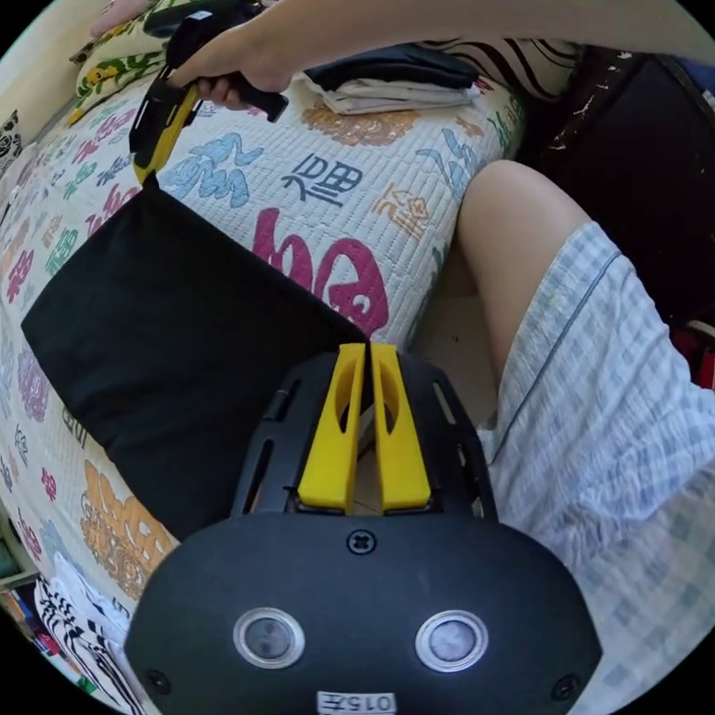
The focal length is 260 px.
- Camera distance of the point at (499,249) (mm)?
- 231 mm
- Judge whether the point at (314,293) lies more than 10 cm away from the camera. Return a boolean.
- true
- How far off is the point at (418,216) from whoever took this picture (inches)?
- 10.6 in
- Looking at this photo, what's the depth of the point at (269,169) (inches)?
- 10.5 in
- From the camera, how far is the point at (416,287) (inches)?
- 11.1 in
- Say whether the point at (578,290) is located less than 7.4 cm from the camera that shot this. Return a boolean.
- false
